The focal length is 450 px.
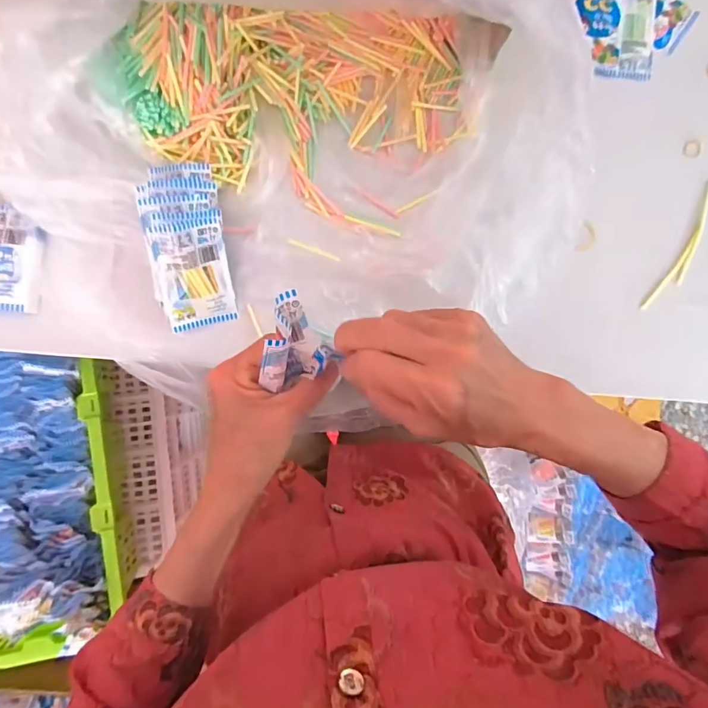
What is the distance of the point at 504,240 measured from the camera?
1.495 ft

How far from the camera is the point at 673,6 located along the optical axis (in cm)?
53.2

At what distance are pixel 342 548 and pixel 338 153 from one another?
38.9 centimetres

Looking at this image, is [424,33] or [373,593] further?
[424,33]

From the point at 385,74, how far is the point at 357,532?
0.471 metres

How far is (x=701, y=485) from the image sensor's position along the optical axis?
293mm

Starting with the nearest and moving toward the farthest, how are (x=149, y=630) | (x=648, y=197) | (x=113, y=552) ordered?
(x=149, y=630) → (x=648, y=197) → (x=113, y=552)

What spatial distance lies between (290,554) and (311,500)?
0.076 m

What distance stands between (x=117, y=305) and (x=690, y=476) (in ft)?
1.597

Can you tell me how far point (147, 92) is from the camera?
1.394 feet

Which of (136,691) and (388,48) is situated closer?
(136,691)

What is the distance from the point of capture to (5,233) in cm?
42.9

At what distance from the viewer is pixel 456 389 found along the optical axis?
23.6cm

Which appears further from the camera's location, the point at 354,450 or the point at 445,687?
the point at 354,450

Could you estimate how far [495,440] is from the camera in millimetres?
272

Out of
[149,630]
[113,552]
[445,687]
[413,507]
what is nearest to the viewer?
[445,687]

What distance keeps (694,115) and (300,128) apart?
1.497ft

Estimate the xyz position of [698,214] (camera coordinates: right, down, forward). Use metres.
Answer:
(0.396, -0.161, 0.524)

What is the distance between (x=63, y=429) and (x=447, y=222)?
582mm

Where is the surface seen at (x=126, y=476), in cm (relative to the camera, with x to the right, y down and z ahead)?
(-39.3, 21.1, 77.8)

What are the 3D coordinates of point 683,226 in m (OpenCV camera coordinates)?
(0.374, -0.145, 0.519)

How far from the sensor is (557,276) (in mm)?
470

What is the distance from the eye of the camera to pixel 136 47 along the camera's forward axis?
1.392 ft
